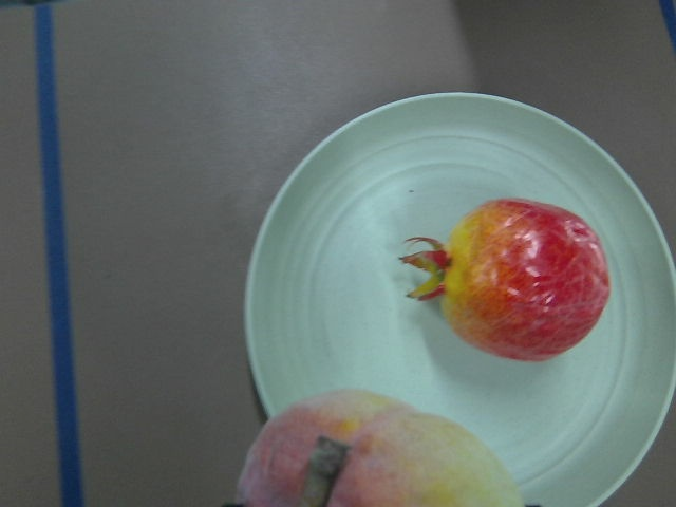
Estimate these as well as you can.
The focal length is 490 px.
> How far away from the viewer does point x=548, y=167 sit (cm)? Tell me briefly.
The camera is separated from point x=548, y=167 by 28.5 cm.
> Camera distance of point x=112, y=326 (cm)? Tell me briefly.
From the lens, point x=112, y=326 is about 25.5 cm away.
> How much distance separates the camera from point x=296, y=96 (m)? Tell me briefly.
The estimated depth of point x=296, y=96 from the camera is 0.293 m.
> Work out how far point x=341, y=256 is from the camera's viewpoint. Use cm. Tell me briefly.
Seen from the camera, point x=341, y=256 lies at a depth of 26.8 cm.
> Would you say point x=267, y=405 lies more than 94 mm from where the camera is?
Yes.
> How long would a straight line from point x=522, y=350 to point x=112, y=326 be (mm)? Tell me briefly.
The 3D distance between point x=522, y=350 and point x=112, y=326 comes to 205 mm.
